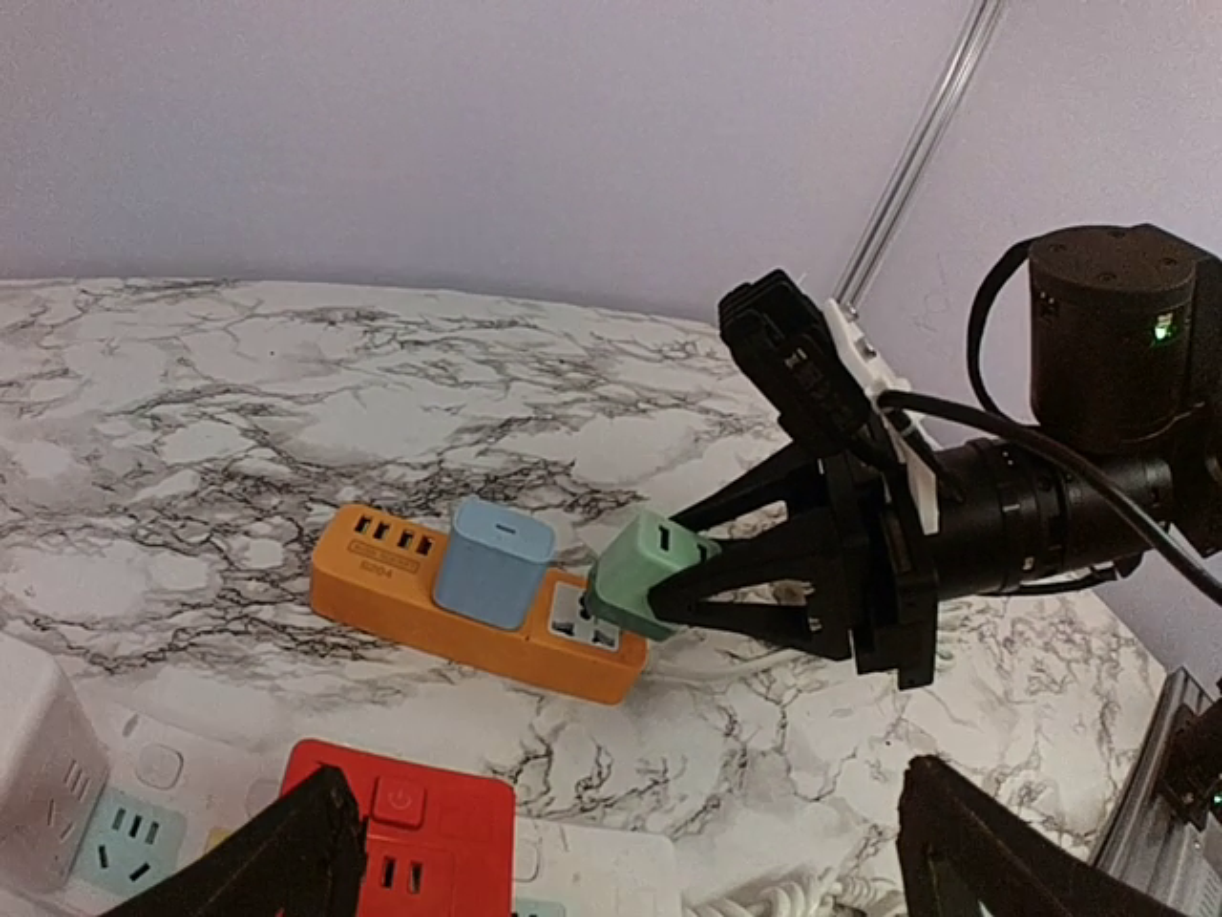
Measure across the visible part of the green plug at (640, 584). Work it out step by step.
Actual size: about 4.8 cm
Opposite edges: (619, 625), (674, 524)
Size in pixels = sqrt((674 - 619)^2 + (625 - 524)^2) = 115 px
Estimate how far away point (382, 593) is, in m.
0.262
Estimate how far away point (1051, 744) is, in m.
0.379
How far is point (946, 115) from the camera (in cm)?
78.2
